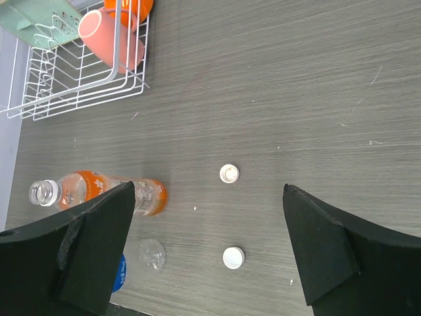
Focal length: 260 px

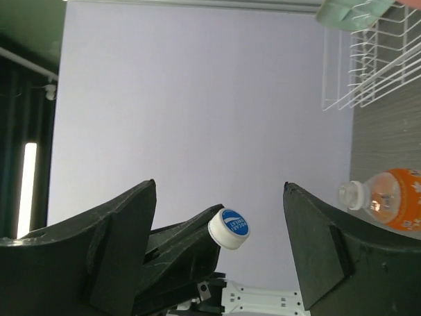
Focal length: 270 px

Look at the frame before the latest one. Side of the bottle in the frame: left.
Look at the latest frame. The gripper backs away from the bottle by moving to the left.
